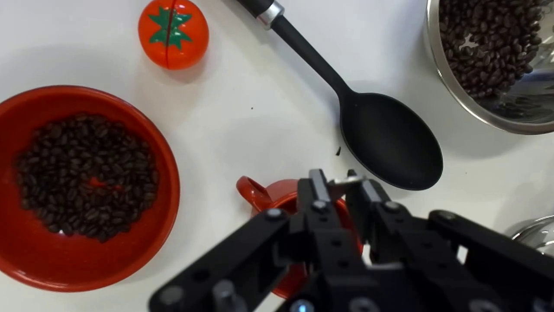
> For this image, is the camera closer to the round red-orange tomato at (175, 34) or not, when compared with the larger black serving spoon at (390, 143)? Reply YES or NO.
YES
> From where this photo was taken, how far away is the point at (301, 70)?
31.3 cm
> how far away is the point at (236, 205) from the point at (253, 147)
6.1 cm
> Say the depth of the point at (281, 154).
32.0 cm
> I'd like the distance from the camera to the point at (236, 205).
32.0 cm
